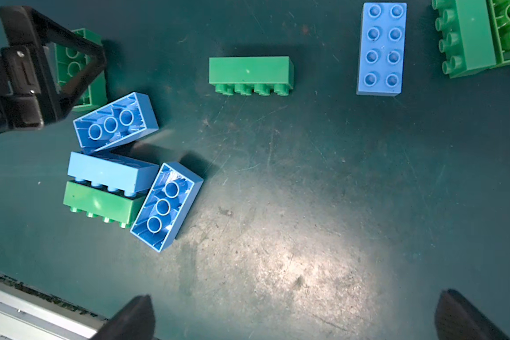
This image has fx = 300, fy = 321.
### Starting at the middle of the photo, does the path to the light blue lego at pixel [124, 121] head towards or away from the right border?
Away from

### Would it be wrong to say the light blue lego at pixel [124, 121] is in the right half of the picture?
Yes

